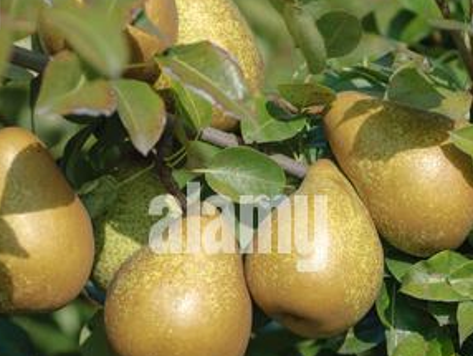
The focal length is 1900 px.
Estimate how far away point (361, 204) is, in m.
0.980
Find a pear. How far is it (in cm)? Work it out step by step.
Location: (19, 229)
Endpoints: (4, 129), (32, 312)
Span in pixels = √((32 − 4)² + (312 − 129)²) = 185 px
Physical span ≈ 9.2 cm
Distance from the camera = focal length × physical span ÷ span in pixels = 1900 × 9.2 ÷ 185 = 94.5 cm
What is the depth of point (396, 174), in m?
0.973
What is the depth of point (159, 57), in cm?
92.3
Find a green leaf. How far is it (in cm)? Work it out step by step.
Location: (210, 76)
Endpoints: (169, 50), (253, 113)
Span in pixels = √((253 − 169)² + (113 − 50)²) = 105 px
Physical span ≈ 5.0 cm
Distance from the camera = focal length × physical span ÷ span in pixels = 1900 × 5.0 ÷ 105 = 90.5 cm
